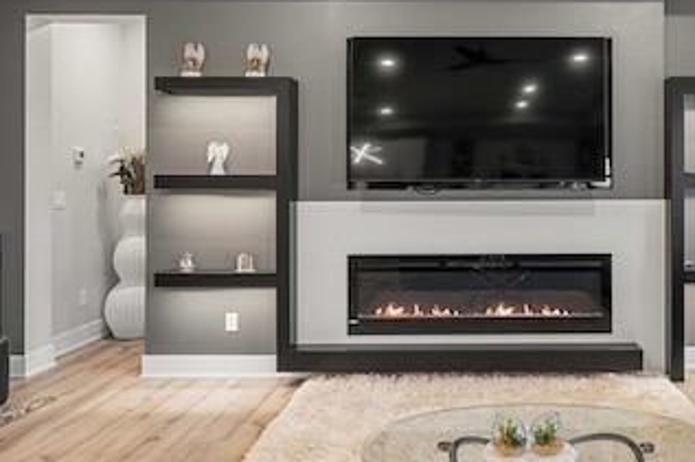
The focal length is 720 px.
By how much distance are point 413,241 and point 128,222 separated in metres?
2.36

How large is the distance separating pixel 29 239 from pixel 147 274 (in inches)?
30.8

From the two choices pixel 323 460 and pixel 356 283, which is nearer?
pixel 323 460

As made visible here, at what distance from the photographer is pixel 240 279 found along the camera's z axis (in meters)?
4.50

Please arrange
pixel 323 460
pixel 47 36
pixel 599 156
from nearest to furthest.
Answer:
pixel 323 460
pixel 599 156
pixel 47 36

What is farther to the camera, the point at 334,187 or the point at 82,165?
the point at 82,165

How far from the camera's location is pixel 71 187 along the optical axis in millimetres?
5585

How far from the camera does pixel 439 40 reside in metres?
4.20

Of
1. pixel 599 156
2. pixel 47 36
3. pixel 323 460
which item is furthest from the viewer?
pixel 47 36

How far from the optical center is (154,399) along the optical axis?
4.36 metres

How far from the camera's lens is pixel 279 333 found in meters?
4.45

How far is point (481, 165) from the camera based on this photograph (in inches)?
166

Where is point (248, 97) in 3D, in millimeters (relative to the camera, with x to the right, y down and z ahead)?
(-593, -847, 4637)

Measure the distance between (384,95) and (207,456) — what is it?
2.16 m

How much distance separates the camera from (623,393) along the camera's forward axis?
3829mm

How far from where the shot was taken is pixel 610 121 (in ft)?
13.5

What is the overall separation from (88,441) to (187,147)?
5.93 feet

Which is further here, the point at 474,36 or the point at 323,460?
the point at 474,36

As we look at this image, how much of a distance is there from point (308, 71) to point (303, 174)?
64cm

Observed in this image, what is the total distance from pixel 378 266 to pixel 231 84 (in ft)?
4.58

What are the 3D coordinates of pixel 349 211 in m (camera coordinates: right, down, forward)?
(0.03, -0.13, 4.50)

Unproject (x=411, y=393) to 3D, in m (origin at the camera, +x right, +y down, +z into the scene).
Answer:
(0.37, 0.89, 4.05)

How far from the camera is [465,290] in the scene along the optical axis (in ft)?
14.6
